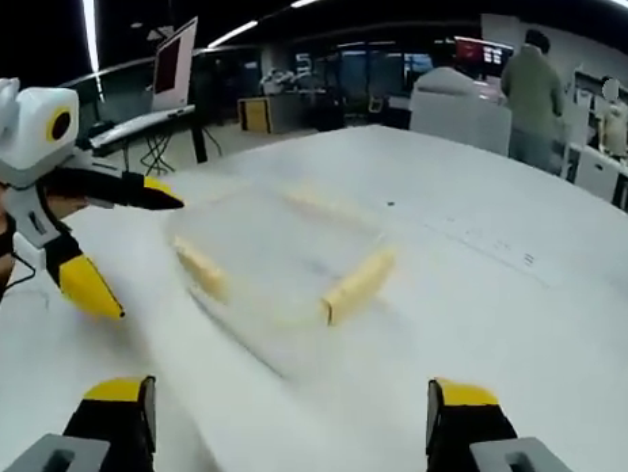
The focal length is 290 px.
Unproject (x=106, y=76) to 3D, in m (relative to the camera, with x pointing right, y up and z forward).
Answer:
(-3.983, 3.326, 3.949)

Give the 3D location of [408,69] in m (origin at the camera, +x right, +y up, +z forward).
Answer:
(1.770, 3.002, 4.366)

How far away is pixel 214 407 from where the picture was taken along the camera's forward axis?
0.154 metres

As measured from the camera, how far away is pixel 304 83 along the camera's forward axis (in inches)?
203.46

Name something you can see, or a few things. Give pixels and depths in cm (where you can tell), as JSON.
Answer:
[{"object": "yellow latch", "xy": [360, 286], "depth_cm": 16.1}, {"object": "container", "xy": [274, 263]}, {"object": "monitor", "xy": [174, 56], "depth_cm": 62.9}]

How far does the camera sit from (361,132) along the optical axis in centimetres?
92.5

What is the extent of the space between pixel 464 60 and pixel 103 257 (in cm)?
332.2

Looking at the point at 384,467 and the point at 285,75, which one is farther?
the point at 285,75

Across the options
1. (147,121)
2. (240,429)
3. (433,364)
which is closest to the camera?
(240,429)

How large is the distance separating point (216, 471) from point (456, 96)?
1.417 m

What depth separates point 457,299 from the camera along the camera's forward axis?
0.769ft

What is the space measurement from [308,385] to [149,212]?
409 millimetres

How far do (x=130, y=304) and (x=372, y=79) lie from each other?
555.1 cm

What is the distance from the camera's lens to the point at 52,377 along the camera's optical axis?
0.485ft

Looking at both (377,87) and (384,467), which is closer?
(384,467)

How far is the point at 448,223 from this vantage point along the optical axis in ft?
1.172

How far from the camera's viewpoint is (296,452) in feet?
0.427

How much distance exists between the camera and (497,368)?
167mm
